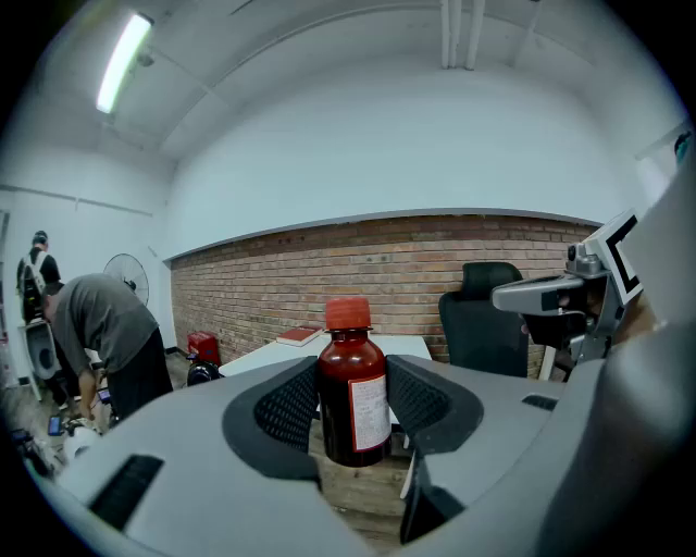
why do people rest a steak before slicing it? Resting lets the juices settle so less runs out when you cut it.
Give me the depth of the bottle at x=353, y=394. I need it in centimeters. ~8 centimetres.
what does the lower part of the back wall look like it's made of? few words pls Reddish-brown brick
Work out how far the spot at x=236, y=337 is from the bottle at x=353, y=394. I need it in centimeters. ~158 centimetres.
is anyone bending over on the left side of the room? Yes, a person in a dark grey top is bending over on the left.
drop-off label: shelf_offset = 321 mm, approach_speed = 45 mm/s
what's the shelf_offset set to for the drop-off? The shelf_offset is 321 mm.
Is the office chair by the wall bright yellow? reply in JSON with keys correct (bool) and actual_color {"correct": false, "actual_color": "black"}
